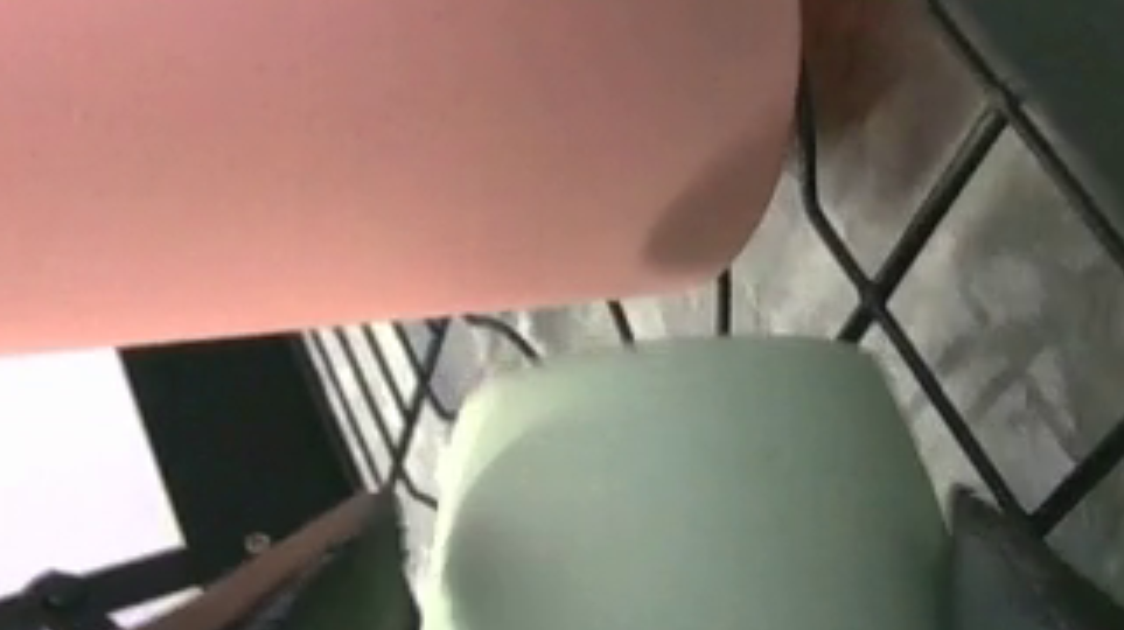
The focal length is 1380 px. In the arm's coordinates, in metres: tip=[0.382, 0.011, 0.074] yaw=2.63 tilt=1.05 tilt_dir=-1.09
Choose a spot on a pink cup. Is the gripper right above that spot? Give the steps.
Pink cup: pixel (204, 33)
Where the gripper would land: (668, 530)
Error right in the picture ≈ -0.037 m
Error up in the picture ≈ 0.052 m
Picture right, in the arm's axes = (cos(yaw), sin(yaw)) = (cos(2.63), sin(2.63)) = (-0.872, 0.490)
Picture up, in the arm's axes = (-sin(yaw), cos(yaw)) = (-0.490, -0.872)
Move = error right * picture right + error up * picture up = -0.037 * (-0.872, 0.490) + 0.052 * (-0.490, -0.872) = (0.007, -0.063) m
Target = tip + move = (0.382, 0.011) + (0.007, -0.063) = (0.389, -0.052) m
Length of the move = sqrt(0.007^2 + (-0.063)^2) = 0.063 m
Lined up (within 0.02 m)? 0.063 >= 0.02, so no
